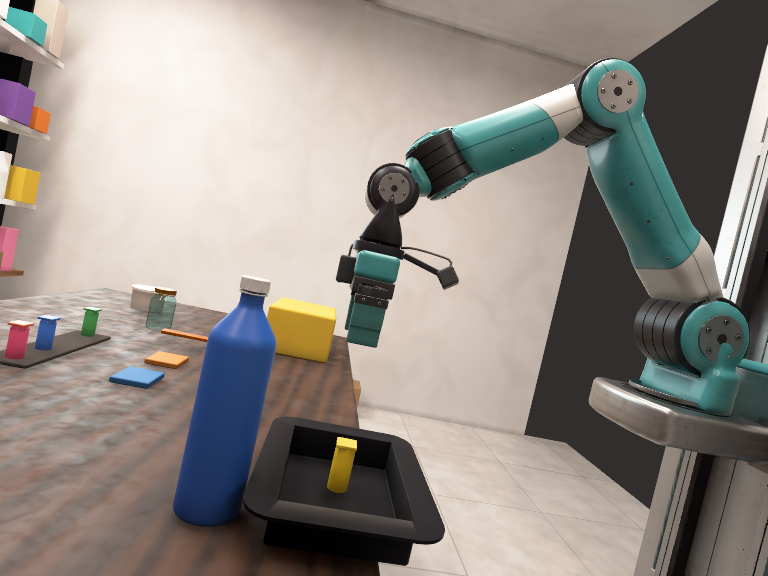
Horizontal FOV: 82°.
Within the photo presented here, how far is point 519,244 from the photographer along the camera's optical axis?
11.610ft

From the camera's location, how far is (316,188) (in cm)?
334.4

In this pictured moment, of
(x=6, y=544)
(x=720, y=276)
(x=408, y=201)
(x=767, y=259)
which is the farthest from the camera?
(x=720, y=276)

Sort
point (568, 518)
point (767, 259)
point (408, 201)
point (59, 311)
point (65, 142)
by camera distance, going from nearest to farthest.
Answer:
point (408, 201), point (767, 259), point (59, 311), point (568, 518), point (65, 142)

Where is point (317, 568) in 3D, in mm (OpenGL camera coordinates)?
(-67, -285, -451)

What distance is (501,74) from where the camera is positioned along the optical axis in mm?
3440

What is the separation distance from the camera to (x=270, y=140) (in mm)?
3287

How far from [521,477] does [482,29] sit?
3176 mm

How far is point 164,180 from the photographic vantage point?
10.582 feet

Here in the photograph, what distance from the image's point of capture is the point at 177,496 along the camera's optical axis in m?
0.48

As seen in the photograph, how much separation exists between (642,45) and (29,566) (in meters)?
3.94

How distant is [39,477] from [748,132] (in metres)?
1.19

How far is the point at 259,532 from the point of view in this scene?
1.596ft

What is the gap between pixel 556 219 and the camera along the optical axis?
3.56 m

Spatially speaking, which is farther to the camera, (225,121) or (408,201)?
(225,121)

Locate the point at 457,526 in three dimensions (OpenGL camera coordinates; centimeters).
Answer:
(33.8, -109.6, -204.1)

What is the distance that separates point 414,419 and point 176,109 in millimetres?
2899

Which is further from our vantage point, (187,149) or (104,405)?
(187,149)

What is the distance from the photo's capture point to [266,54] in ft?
10.65

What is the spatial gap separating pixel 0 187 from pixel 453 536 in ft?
10.00

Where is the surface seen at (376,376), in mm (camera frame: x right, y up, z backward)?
(-59, -694, -3481)

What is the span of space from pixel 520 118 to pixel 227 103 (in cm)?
318.2

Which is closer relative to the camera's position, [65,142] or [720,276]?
[720,276]
